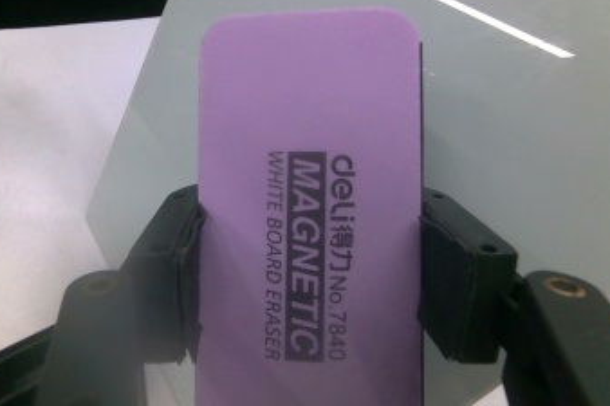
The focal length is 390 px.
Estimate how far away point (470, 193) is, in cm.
12.3
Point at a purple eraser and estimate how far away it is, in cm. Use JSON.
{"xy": [309, 74], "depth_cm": 8.8}
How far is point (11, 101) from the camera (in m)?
0.342
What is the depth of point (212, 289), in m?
0.090
